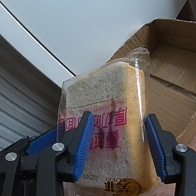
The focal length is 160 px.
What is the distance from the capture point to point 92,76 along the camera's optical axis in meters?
0.144

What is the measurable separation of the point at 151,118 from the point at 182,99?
0.468 feet

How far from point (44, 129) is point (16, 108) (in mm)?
122

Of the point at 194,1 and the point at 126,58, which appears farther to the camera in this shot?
the point at 194,1

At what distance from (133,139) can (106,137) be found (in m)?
0.021

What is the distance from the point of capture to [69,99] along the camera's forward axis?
15.5cm

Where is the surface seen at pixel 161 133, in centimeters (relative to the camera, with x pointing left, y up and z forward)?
(-3.8, -2.3, 9.0)

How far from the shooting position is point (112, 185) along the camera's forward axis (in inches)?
3.88

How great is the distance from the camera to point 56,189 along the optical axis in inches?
2.26

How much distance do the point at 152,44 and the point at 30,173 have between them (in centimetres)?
30.1

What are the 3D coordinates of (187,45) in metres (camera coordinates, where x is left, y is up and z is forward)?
(-0.160, 0.091, 0.243)

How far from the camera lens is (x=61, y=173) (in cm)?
7.1

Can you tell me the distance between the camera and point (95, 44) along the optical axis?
1.173 ft

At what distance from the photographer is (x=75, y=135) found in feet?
0.316

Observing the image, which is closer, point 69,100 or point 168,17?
point 69,100

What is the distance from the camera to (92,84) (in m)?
0.141

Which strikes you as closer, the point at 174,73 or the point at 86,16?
the point at 174,73
